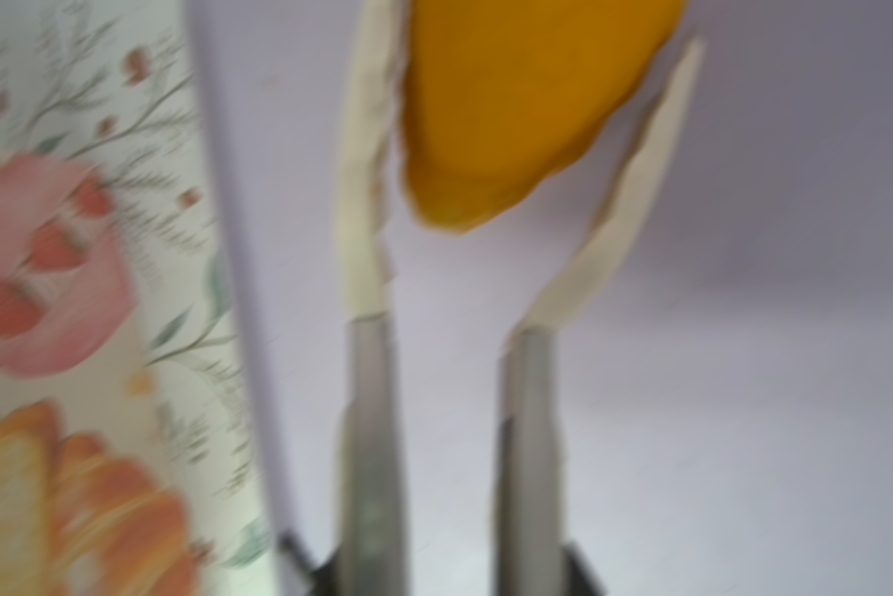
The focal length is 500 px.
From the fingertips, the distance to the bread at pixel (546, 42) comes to 10.5 cm.
